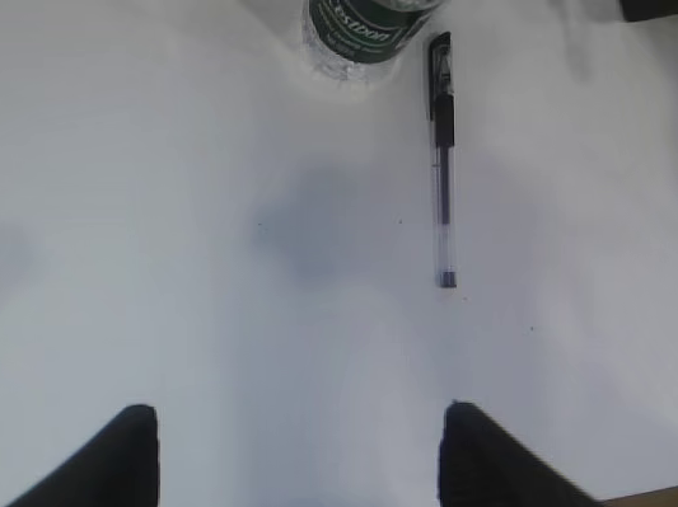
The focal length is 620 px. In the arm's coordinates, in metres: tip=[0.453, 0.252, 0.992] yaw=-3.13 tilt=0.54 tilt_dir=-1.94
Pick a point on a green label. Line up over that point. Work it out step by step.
Green label: at (363, 31)
Spot straight below the gripper: (206, 394)
Offset right in the picture ~ 0.066 m
Offset up in the picture ~ 0.177 m
Picture right, in the arm's axes = (cos(yaw), sin(yaw)) = (cos(-3.13), sin(-3.13)) = (-1.000, -0.012)
Picture up, in the arm's axes = (-sin(yaw), cos(yaw)) = (0.012, -1.000)
Move = offset right * picture right + offset up * picture up = 0.066 * (-1.000, -0.012) + 0.177 * (0.012, -1.000) = (-0.064, -0.178) m
New position = tip + move = (0.453, 0.252) + (-0.064, -0.178) = (0.389, 0.074) m
Distance to move = sqrt((-0.064)**2 + (-0.178)**2) = 0.189 m
Lined up already (within 0.02 m)? 0.189 >= 0.02, so no
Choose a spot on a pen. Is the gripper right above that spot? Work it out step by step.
Pen: at (439, 50)
Spot straight below the gripper: (206, 394)
Offset right in the picture ~ 0.132 m
Offset up in the picture ~ 0.202 m
Picture right, in the arm's axes = (cos(yaw), sin(yaw)) = (cos(-3.13), sin(-3.13)) = (-1.000, -0.012)
Picture up, in the arm's axes = (-sin(yaw), cos(yaw)) = (0.012, -1.000)
Move = offset right * picture right + offset up * picture up = 0.132 * (-1.000, -0.012) + 0.202 * (0.012, -1.000) = (-0.130, -0.204) m
New position = tip + move = (0.453, 0.252) + (-0.130, -0.204) = (0.323, 0.048) m
Distance to move = sqrt((-0.130)**2 + (-0.204)**2) = 0.242 m
Lined up (within 0.02 m)? 0.242 >= 0.02, so no
